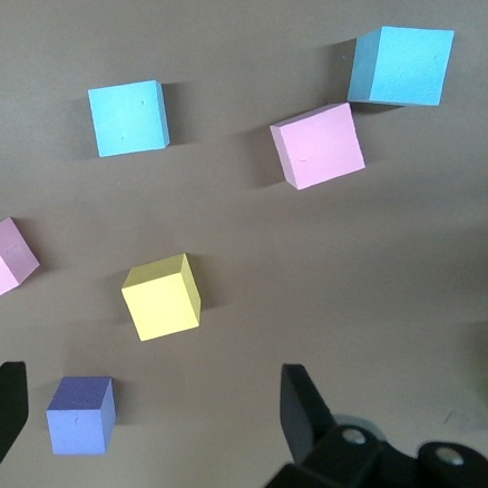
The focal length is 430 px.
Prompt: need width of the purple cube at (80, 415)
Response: I'd put it at 0.080 m.

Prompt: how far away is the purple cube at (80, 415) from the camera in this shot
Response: It's roughly 0.468 m from the lens.

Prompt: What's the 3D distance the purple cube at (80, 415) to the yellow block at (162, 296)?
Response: Straight line: 0.170 m.

